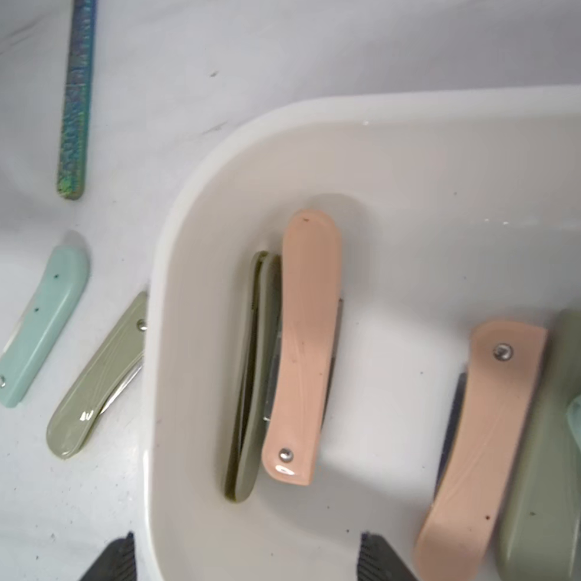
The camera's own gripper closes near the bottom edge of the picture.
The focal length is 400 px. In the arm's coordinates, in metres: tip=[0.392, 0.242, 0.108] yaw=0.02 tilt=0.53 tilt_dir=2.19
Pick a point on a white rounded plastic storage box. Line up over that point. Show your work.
White rounded plastic storage box: pixel (168, 300)
Where the gripper would land: (300, 465)
Gap right in the image ~ -0.034 m
Gap up in the image ~ 0.060 m
Image right, in the arm's axes = (cos(yaw), sin(yaw)) = (cos(0.02), sin(0.02)) = (1.000, 0.020)
Image up, in the arm's axes = (-sin(yaw), cos(yaw)) = (-0.020, 1.000)
Move = gap right * image right + gap up * image up = -0.034 * (1.000, 0.020) + 0.060 * (-0.020, 1.000) = (-0.035, 0.059) m
Target = tip + move = (0.392, 0.242) + (-0.035, 0.059) = (0.357, 0.301) m
Length of the move = sqrt((-0.035)**2 + 0.059**2) = 0.069 m
Lined up before moving (within 0.02 m)? 0.069 >= 0.02, so no
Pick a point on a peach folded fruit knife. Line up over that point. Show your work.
Peach folded fruit knife: pixel (302, 348)
Where the gripper would land: (300, 465)
Gap right in the image ~ 0.001 m
Gap up in the image ~ 0.044 m
Image right, in the arm's axes = (cos(yaw), sin(yaw)) = (cos(0.02), sin(0.02)) = (1.000, 0.020)
Image up, in the arm's axes = (-sin(yaw), cos(yaw)) = (-0.020, 1.000)
Move = gap right * image right + gap up * image up = 0.001 * (1.000, 0.020) + 0.044 * (-0.020, 1.000) = (0.000, 0.044) m
Target = tip + move = (0.392, 0.242) + (0.000, 0.044) = (0.392, 0.286) m
Length of the move = sqrt(0.000**2 + 0.044**2) = 0.044 m
Lined up before moving (within 0.02 m)? 0.044 >= 0.02, so no
